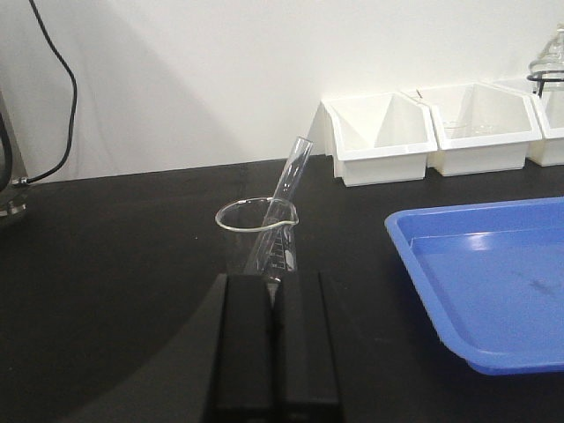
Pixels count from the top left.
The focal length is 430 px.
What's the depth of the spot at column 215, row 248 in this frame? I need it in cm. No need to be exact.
I'd estimate 57 centimetres.
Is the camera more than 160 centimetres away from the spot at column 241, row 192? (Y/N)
N
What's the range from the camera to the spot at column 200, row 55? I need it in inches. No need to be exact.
34 inches from the camera.
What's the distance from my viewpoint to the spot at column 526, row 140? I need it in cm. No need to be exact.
Roughly 67 centimetres from the viewpoint.
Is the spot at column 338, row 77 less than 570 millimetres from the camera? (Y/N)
N
